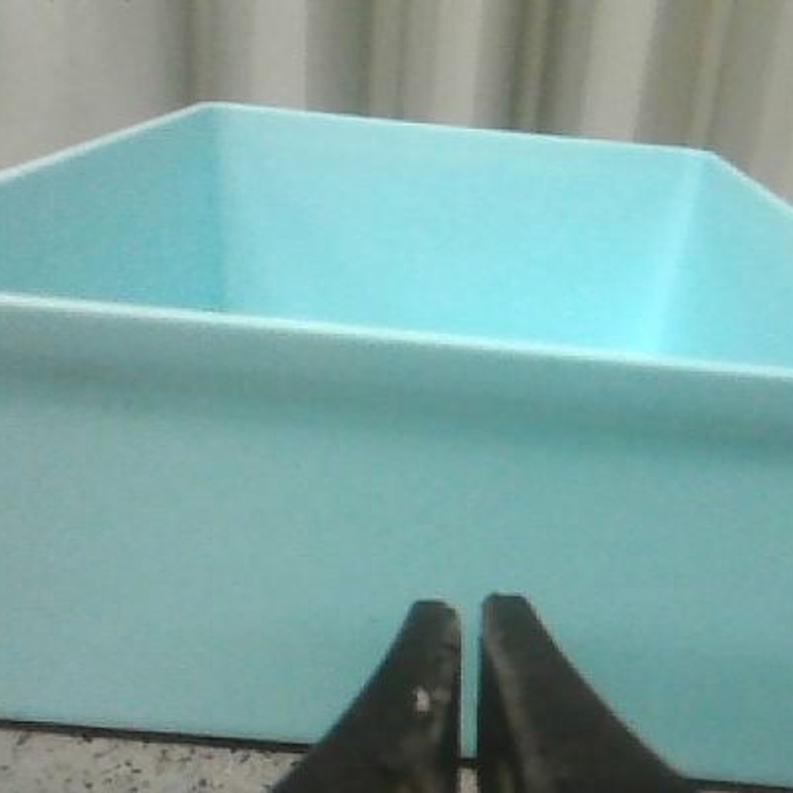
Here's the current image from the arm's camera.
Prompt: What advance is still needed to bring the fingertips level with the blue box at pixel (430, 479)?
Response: 77 mm.

